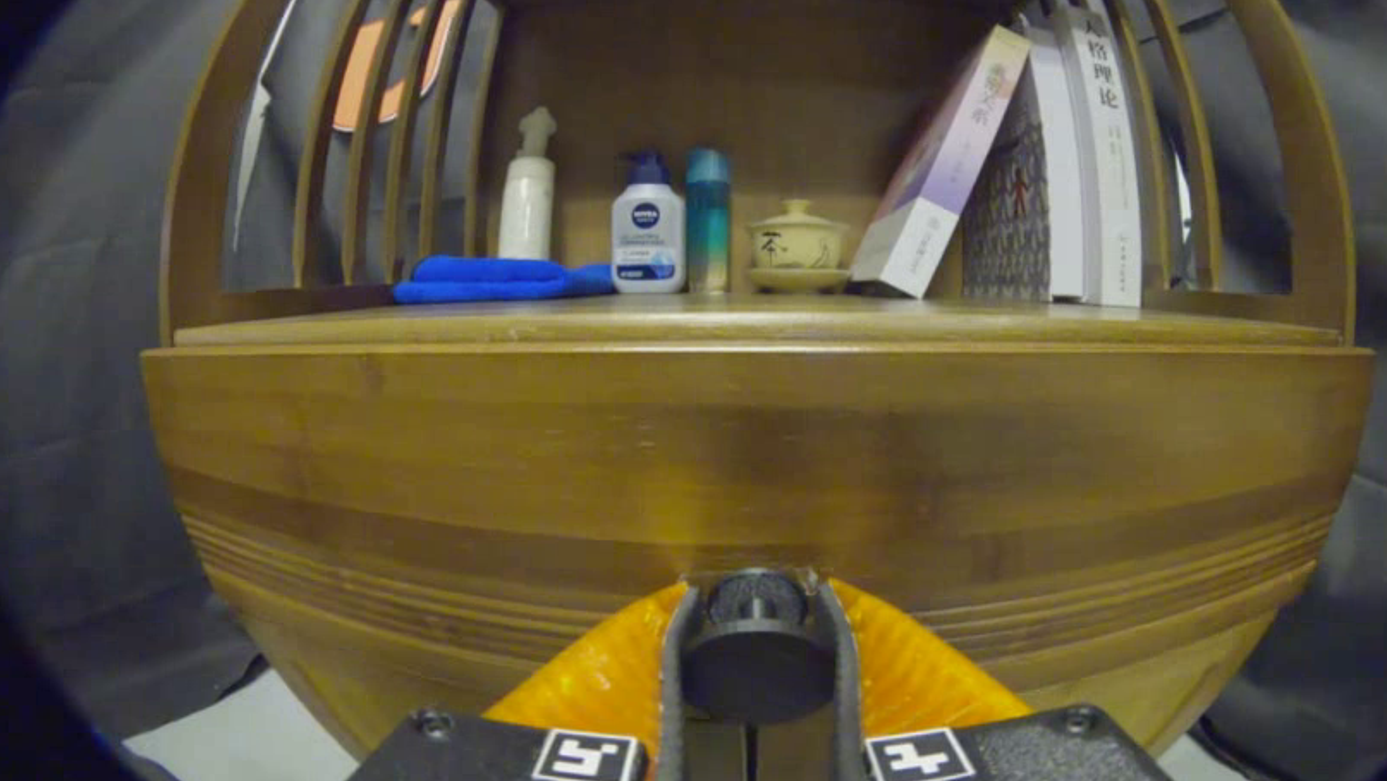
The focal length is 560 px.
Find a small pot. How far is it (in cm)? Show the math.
Pixel: (793, 238)
Endpoints: (750, 234), (841, 234)
Span in the image = 841 - 750 = 91 px
Physical span ≈ 6.9 cm
Depth = focal length * physical span / span in the image = 560 * 6.9 / 91 = 42.5 cm
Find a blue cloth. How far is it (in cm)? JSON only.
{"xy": [449, 277], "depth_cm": 33.4}
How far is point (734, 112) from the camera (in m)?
0.46
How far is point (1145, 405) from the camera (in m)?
0.14
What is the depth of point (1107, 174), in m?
0.30
